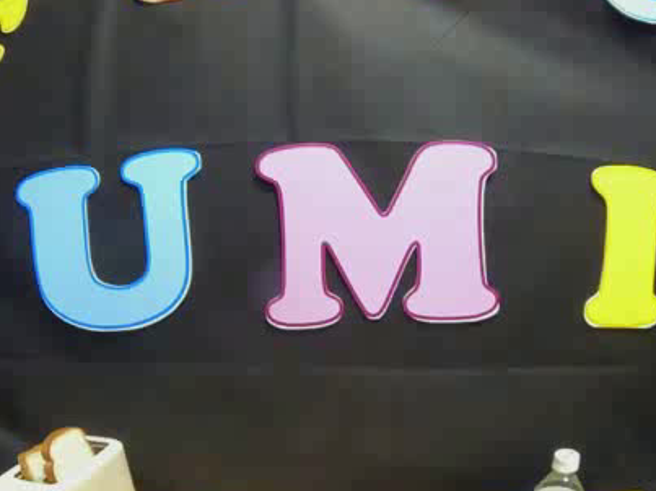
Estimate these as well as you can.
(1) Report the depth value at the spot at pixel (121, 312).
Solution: About 0.818 m
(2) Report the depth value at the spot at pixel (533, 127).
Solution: About 0.798 m
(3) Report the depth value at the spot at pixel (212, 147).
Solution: About 0.812 m
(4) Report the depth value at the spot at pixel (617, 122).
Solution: About 0.794 m
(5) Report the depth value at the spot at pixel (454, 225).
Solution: About 0.795 m
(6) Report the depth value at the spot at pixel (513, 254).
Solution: About 0.796 m
